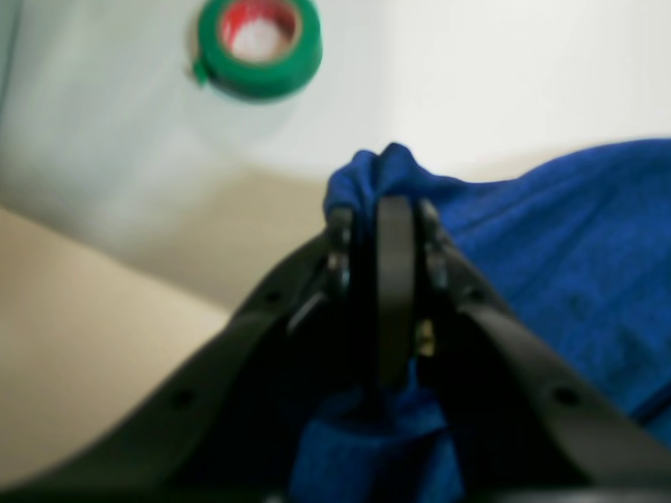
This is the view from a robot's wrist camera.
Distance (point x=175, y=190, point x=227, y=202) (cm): 2.4
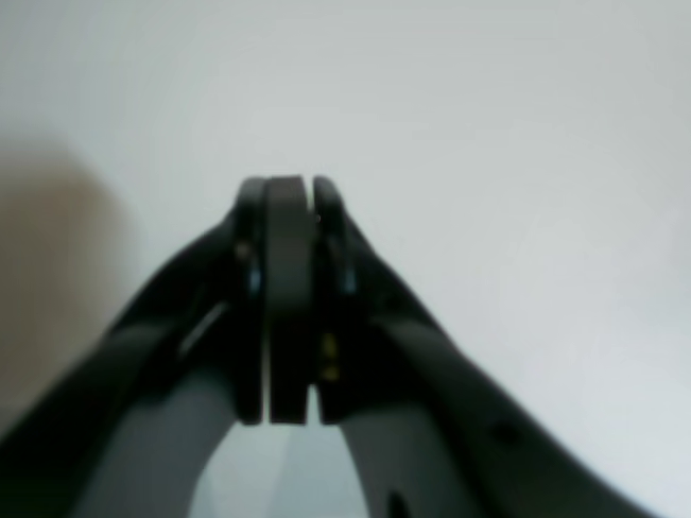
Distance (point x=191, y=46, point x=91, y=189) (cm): 6.3
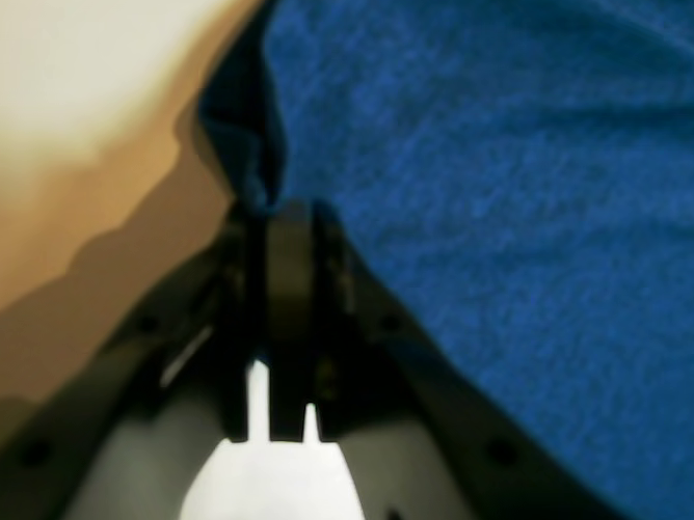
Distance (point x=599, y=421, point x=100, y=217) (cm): 15.4
